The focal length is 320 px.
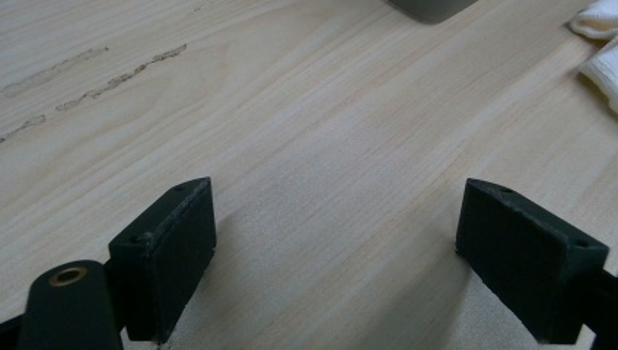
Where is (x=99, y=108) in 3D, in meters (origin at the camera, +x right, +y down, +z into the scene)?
(-0.087, -0.028, 0.131)

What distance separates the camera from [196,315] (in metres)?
0.095

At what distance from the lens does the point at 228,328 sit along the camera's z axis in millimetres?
93

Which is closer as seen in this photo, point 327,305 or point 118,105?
point 327,305

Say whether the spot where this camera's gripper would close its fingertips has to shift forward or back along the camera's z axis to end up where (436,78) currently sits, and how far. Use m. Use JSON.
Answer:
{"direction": "forward", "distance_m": 0.026}

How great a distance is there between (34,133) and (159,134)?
0.166 feet

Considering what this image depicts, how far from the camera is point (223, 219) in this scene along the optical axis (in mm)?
109

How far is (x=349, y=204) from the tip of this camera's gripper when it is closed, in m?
0.006

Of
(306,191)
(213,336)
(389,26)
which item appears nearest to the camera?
(213,336)

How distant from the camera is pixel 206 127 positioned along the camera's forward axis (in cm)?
12.7

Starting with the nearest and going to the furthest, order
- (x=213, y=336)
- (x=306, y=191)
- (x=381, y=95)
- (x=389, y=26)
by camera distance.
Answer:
1. (x=213, y=336)
2. (x=306, y=191)
3. (x=381, y=95)
4. (x=389, y=26)

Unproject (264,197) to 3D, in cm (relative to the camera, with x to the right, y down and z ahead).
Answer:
(-1.6, 0.8, 11.3)

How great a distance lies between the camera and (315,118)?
0.129 metres

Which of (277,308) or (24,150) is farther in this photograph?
(24,150)

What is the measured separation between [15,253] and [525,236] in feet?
0.480

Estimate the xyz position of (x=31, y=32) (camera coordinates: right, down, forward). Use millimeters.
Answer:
(-135, -69, 153)

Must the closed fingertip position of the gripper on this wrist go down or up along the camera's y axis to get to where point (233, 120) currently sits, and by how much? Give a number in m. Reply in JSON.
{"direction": "up", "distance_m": 0.030}

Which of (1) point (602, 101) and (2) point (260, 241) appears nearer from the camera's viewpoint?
(2) point (260, 241)

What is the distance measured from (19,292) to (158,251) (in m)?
0.072

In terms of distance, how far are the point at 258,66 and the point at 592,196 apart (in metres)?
0.140

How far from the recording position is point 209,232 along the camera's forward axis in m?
0.088

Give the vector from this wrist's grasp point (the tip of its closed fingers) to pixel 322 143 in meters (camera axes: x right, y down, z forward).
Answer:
(-0.004, -0.020, 0.010)

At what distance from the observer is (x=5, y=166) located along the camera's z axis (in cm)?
11.8

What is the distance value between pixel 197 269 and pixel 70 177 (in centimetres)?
7.4

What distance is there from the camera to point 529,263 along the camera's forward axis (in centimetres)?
6.1

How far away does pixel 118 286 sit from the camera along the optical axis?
0.062 metres

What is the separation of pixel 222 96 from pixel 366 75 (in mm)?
64
